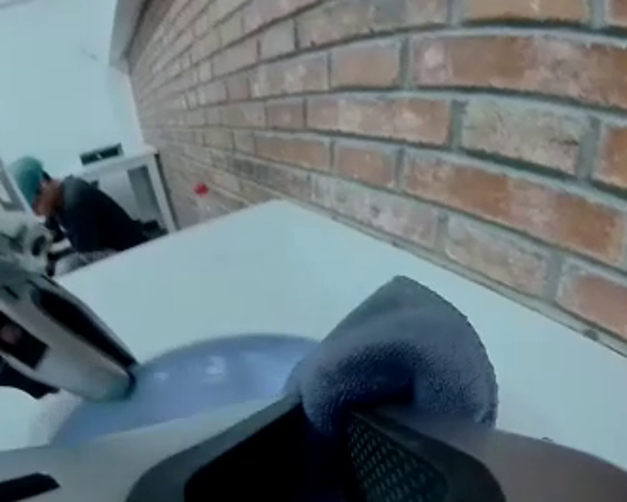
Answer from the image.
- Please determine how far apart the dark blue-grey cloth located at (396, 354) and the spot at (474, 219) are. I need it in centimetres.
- about 23.0 centimeters
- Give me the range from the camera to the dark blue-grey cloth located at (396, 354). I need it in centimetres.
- about 9.5 centimeters
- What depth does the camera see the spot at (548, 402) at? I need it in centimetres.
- about 16.8 centimeters
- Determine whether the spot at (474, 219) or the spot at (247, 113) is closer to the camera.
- the spot at (474, 219)
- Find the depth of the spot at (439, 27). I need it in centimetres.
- about 21.9 centimeters
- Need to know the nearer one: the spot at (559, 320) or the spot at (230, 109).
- the spot at (559, 320)
